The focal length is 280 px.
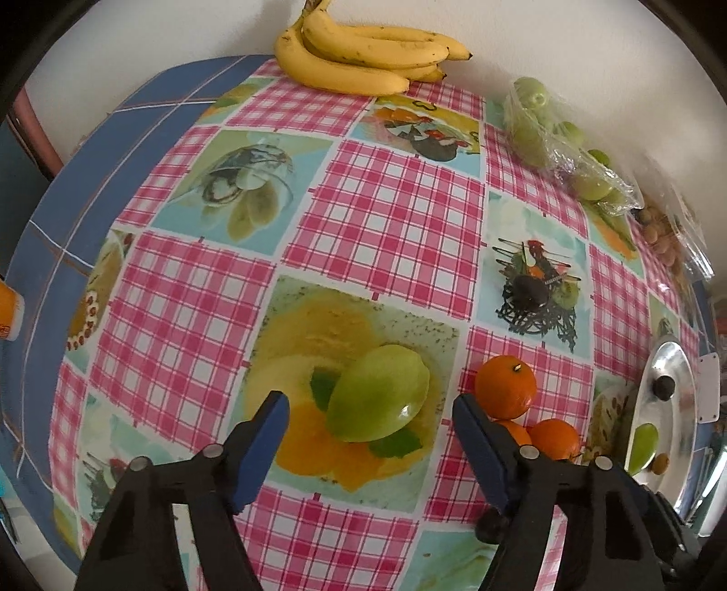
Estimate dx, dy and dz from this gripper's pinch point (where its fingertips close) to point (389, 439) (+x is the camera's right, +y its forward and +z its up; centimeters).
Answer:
(1.1, 0.9, -2.9)

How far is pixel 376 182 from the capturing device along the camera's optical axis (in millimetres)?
184

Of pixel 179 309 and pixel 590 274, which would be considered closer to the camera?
pixel 179 309

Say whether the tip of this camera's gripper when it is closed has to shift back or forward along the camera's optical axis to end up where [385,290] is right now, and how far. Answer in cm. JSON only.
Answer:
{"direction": "forward", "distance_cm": 3.1}

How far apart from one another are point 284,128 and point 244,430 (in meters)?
0.232

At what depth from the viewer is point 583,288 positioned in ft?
0.607

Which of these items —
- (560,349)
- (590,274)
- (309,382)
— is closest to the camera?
(309,382)

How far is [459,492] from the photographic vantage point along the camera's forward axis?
0.135 meters

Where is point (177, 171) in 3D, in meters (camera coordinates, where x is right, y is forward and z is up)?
(-0.162, 0.171, 0.127)

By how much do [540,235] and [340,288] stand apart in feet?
0.555

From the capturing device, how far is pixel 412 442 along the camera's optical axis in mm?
141

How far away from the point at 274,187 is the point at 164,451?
188mm

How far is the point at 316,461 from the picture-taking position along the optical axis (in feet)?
0.434

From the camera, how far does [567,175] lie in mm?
197

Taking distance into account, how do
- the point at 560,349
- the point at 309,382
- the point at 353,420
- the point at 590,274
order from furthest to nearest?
the point at 590,274 > the point at 560,349 > the point at 309,382 > the point at 353,420

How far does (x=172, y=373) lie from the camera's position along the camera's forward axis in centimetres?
13.3

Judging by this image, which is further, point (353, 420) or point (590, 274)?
point (590, 274)

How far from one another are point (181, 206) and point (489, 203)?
236 mm

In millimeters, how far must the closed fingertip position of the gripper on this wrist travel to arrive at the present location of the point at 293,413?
43

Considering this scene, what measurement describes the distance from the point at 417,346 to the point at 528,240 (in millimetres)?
129

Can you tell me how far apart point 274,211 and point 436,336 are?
0.428 ft

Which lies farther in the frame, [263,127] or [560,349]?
[263,127]

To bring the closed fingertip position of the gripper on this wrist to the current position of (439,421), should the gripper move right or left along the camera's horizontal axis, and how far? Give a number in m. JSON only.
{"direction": "right", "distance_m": 0.040}

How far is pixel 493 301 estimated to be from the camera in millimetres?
170

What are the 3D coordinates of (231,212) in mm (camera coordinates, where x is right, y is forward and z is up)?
(-94, 165, 73)

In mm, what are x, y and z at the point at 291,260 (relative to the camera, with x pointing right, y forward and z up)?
(-46, 160, 35)

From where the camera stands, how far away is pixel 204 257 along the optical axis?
15.4 cm
